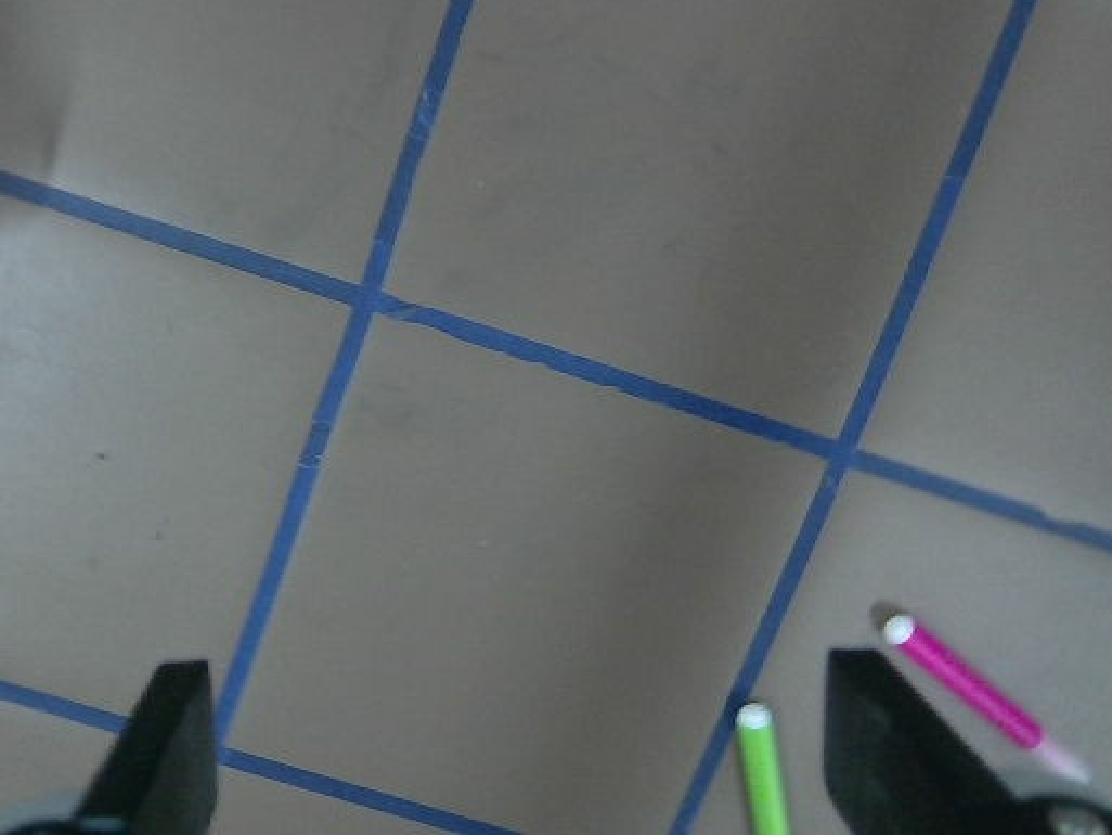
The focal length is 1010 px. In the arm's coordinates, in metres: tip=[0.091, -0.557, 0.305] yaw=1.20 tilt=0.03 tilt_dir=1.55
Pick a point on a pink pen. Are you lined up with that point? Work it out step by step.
Pink pen: pixel (902, 634)
Where the gripper would land: (448, 372)
Error right in the image ~ 0.215 m
Error up in the image ~ -0.132 m
Image right, in the arm's axes = (cos(yaw), sin(yaw)) = (cos(1.20), sin(1.20)) = (0.362, 0.932)
Image up, in the arm's axes = (-sin(yaw), cos(yaw)) = (-0.932, 0.362)
Move = error right * image right + error up * image up = 0.215 * (0.362, 0.932) + (-0.132) * (-0.932, 0.362) = (0.201, 0.153) m
Target = tip + move = (0.091, -0.557) + (0.201, 0.153) = (0.292, -0.404) m
Distance to move = sqrt(0.201**2 + 0.153**2) = 0.253 m
Lined up (within 0.02 m)? 0.253 >= 0.02, so no
